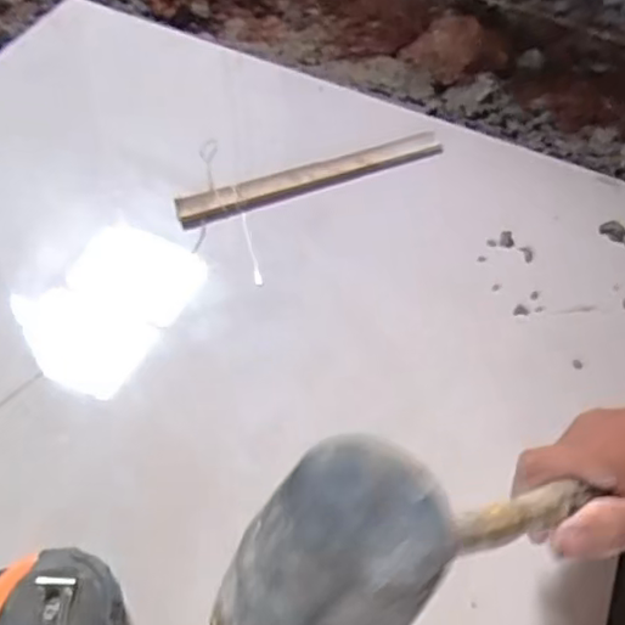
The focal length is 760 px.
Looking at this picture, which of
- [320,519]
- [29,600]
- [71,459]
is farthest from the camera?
[71,459]

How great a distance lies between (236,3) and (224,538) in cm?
62.0

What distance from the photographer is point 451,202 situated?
592 millimetres

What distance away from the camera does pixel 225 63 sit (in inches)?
26.35

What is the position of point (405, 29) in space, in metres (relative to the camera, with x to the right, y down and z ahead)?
(0.102, -0.310, 0.804)

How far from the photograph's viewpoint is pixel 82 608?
38.8 cm

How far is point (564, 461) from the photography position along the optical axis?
0.36 metres

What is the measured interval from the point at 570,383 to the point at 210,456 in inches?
9.51

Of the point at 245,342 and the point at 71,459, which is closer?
the point at 71,459

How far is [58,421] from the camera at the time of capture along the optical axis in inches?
18.62

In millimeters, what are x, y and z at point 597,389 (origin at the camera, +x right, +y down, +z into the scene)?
(191, 51, 504)

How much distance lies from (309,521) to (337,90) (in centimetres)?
51.1

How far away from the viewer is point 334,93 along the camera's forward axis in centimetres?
66.5

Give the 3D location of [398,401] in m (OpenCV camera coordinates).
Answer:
(0.056, 0.058, 0.496)

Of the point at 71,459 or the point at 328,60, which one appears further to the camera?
the point at 328,60

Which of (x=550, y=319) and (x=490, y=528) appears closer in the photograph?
(x=490, y=528)

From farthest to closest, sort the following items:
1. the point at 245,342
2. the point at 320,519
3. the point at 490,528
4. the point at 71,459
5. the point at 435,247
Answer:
the point at 435,247
the point at 245,342
the point at 71,459
the point at 490,528
the point at 320,519

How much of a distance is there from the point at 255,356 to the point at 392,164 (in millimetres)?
207

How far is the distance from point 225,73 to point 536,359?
14.60 inches

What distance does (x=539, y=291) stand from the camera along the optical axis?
1.785 ft

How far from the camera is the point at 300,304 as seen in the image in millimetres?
538

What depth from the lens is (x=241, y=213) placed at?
22.66 inches

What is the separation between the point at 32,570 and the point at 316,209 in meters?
0.32
